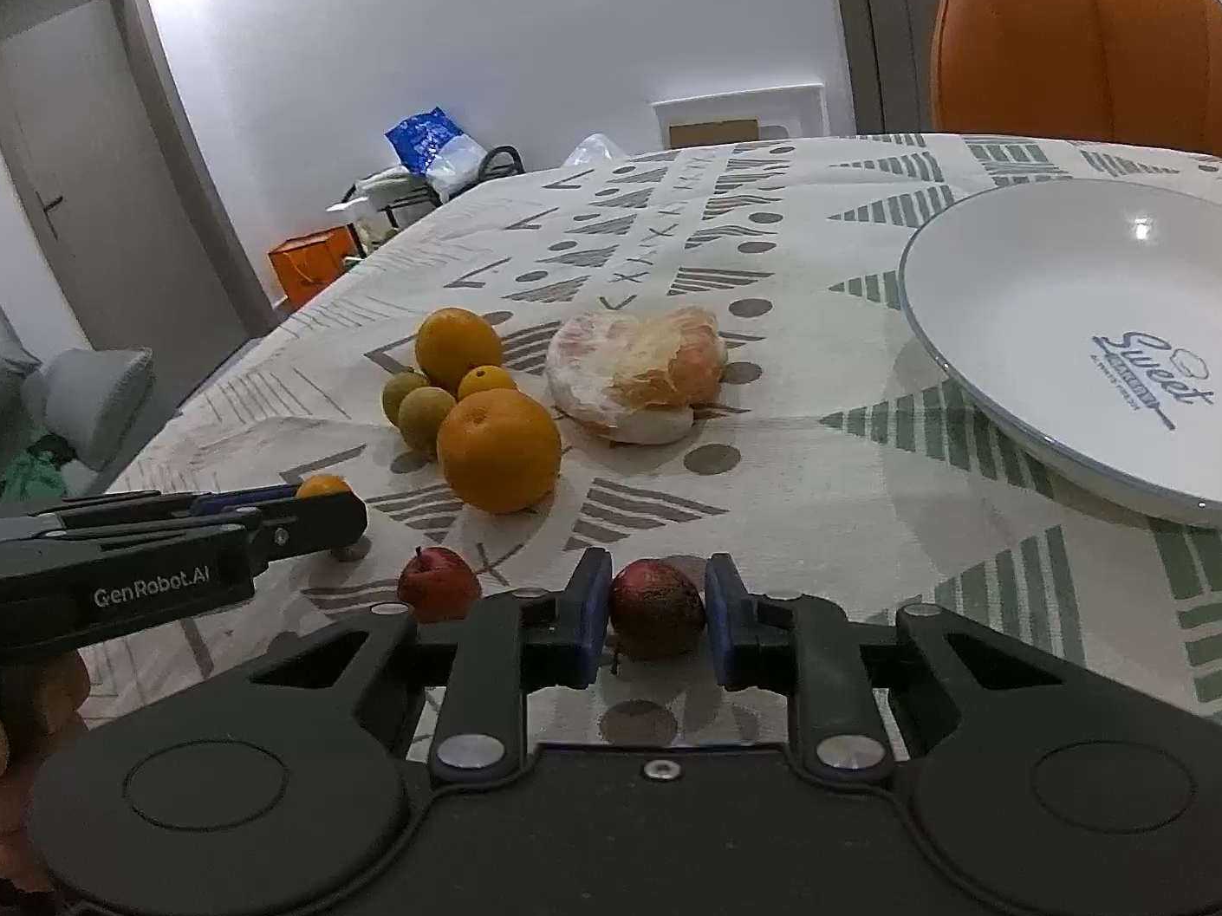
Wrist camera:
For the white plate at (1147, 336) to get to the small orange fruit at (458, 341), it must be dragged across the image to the left.
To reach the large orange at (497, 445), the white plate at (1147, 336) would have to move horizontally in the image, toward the left.
